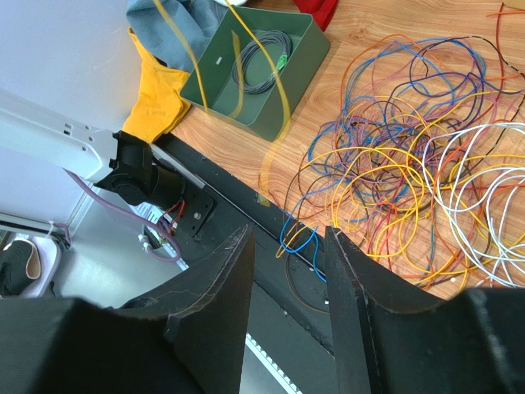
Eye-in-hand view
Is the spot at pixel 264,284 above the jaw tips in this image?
No.
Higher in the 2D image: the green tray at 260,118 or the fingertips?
The green tray at 260,118.
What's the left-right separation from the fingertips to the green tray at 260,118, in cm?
3.9 centimeters to the left.
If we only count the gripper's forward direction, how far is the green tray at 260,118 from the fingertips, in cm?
31.3 centimeters.
